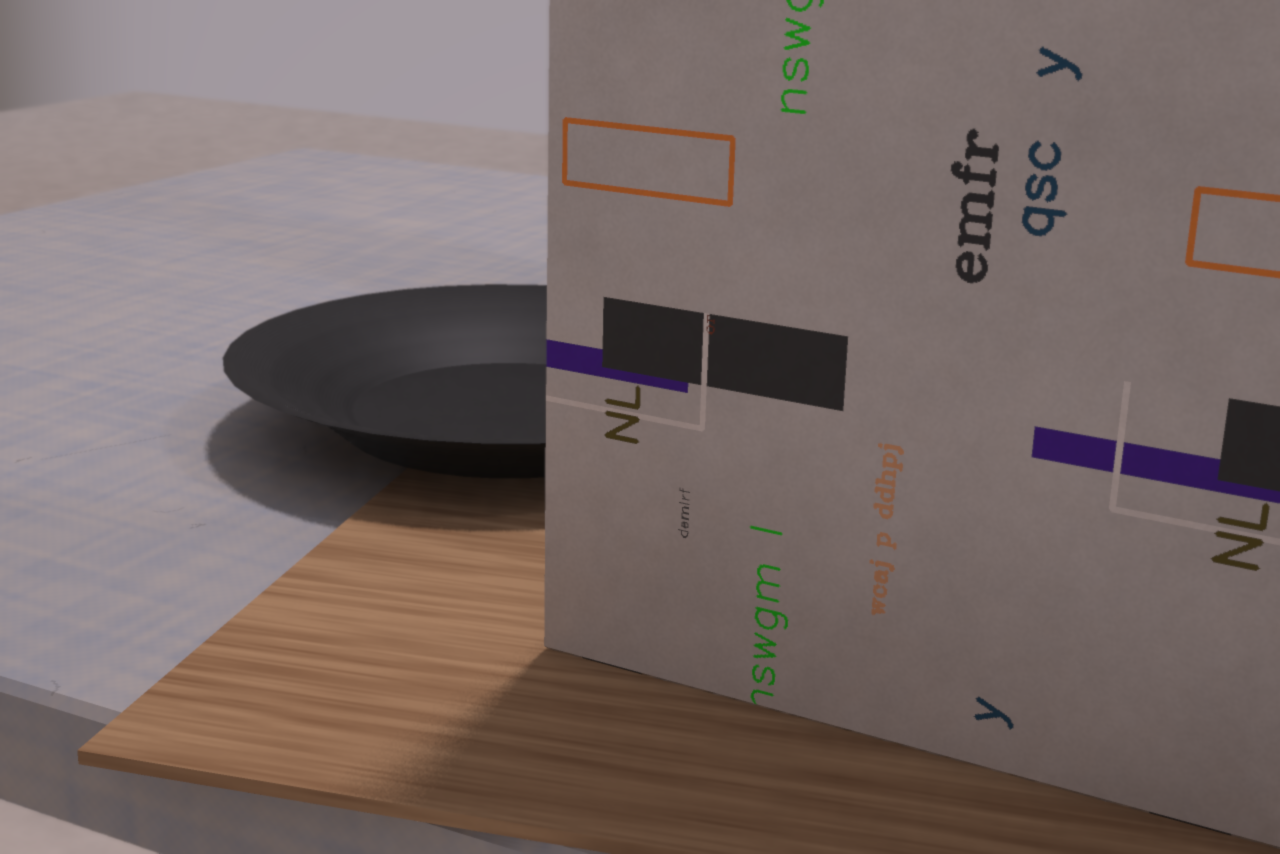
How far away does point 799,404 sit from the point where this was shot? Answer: I'd say 29.1 cm.
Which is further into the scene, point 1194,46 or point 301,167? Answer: Farther: point 301,167
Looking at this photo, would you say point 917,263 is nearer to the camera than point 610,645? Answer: yep
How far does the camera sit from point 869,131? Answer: Estimated at 27.1 cm.
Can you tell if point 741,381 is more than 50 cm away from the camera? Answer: nope
